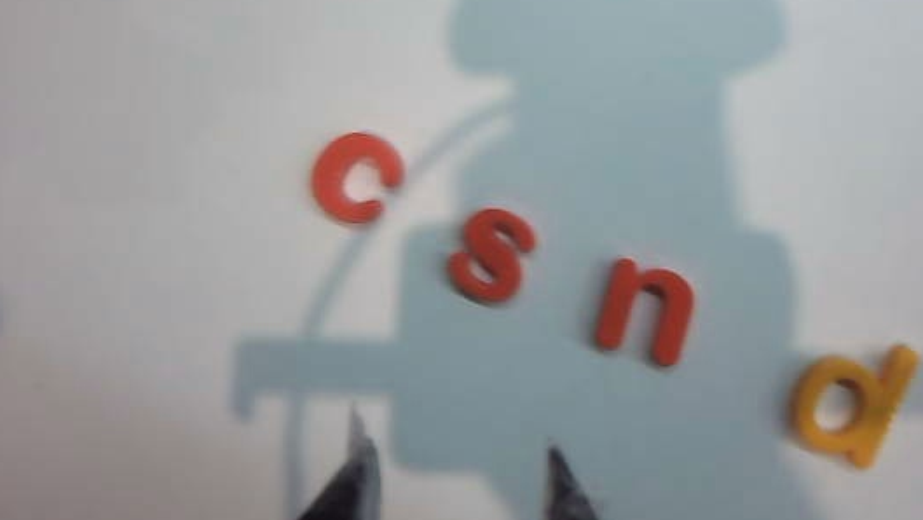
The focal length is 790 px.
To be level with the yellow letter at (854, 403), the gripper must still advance 0.077 meters.
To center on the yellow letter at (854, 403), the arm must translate right.
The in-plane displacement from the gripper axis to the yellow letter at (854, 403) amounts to 0.088 meters right and 0.076 meters down.
